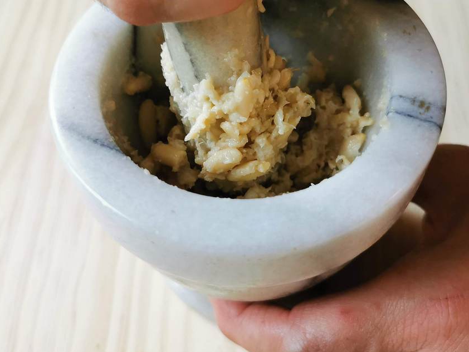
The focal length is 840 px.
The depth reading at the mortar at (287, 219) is 0.20 meters.
